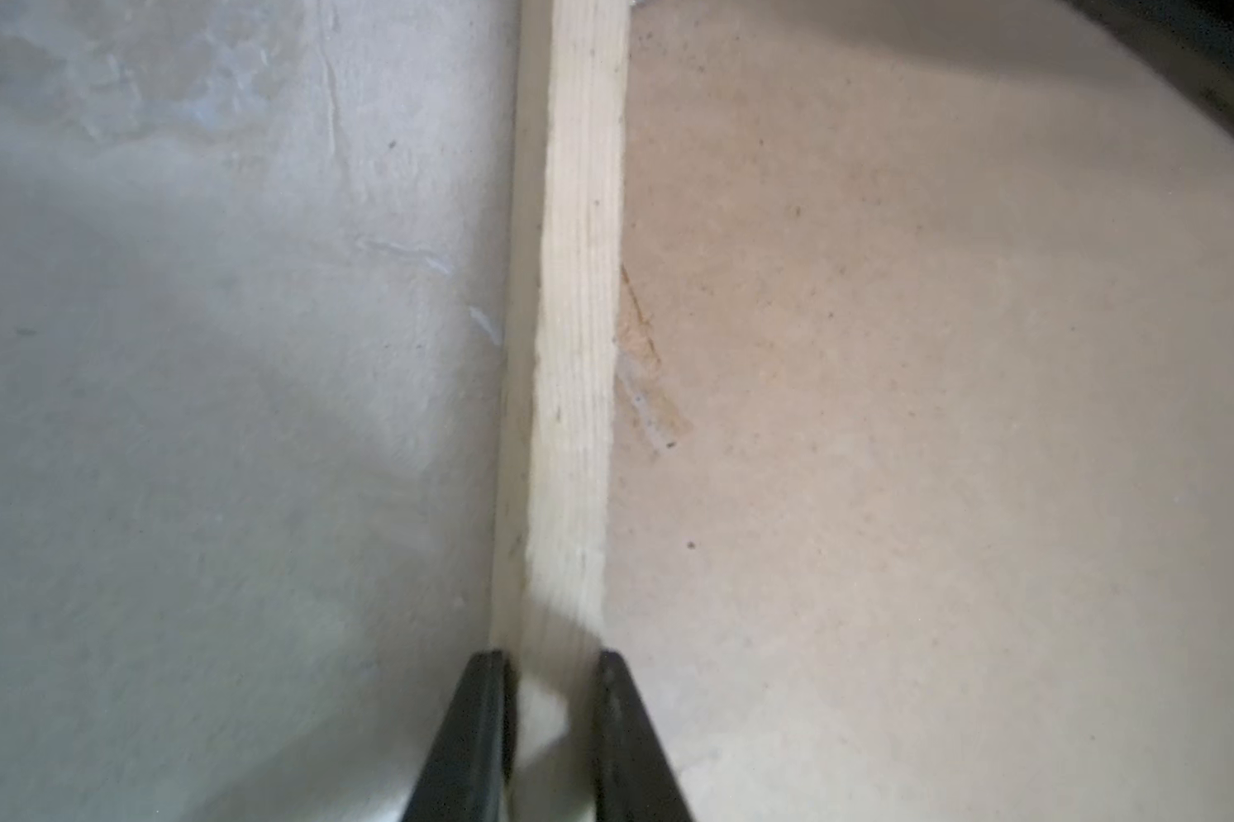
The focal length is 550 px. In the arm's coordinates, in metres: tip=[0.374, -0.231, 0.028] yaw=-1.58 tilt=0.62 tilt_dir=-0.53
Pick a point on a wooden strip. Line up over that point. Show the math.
Wooden strip: at (562, 492)
Spot straight below the gripper: (543, 688)
Offset right in the image: about 0.004 m
Offset up in the image: about 0.030 m
Image right, in the arm's axes = (cos(yaw), sin(yaw)) = (cos(-1.58), sin(-1.58)) = (-0.009, -1.000)
Image up, in the arm's axes = (-sin(yaw), cos(yaw)) = (1.000, -0.009)
Move = offset right * image right + offset up * image up = 0.004 * (-0.009, -1.000) + 0.030 * (1.000, -0.009) = (0.030, -0.004) m
Target = tip + move = (0.374, -0.231) + (0.030, -0.004) = (0.404, -0.235) m
Length of the move = sqrt(0.030^2 + (-0.004)^2) = 0.030 m
Lined up to begin with (within 0.02 m)? 0.030 >= 0.02, so no
